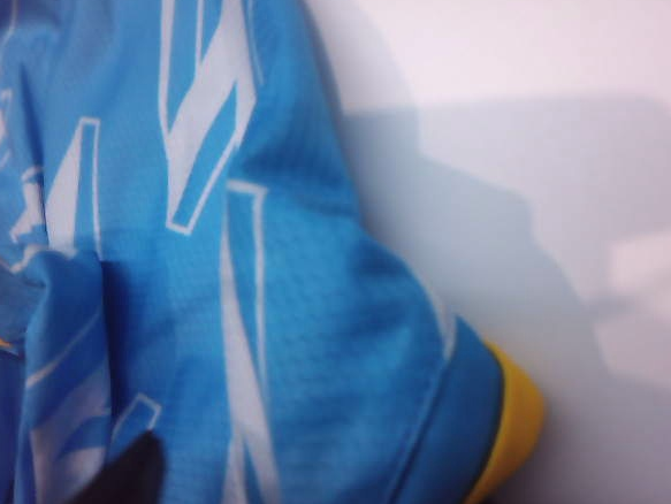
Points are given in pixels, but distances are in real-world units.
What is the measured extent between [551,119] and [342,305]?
5.2cm

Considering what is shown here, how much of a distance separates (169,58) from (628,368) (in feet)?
0.468

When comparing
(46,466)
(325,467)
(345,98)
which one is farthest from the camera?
(46,466)

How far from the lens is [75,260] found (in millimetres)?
169

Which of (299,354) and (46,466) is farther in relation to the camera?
(46,466)

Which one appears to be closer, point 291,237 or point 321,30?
point 291,237

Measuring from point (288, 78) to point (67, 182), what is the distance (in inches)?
4.31

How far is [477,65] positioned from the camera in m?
0.103

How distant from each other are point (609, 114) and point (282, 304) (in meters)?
0.065

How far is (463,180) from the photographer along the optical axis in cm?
10.4

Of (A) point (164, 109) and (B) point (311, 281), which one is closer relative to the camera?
(B) point (311, 281)

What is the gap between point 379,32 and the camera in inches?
4.55

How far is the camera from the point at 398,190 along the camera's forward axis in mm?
111

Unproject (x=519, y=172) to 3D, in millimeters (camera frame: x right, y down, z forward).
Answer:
(35, -15, 98)

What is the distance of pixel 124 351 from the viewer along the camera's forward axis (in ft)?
0.523

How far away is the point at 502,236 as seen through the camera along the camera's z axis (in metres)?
0.099

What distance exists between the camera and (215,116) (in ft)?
0.459

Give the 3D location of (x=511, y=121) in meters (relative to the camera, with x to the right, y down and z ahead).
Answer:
(0.034, -0.025, 0.099)

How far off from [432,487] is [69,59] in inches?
7.39

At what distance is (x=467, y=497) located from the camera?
0.079 m

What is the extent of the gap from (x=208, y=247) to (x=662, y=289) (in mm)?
99

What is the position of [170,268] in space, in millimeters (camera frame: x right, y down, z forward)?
(-45, 5, 144)

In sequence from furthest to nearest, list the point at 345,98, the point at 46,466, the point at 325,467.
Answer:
the point at 46,466 → the point at 345,98 → the point at 325,467
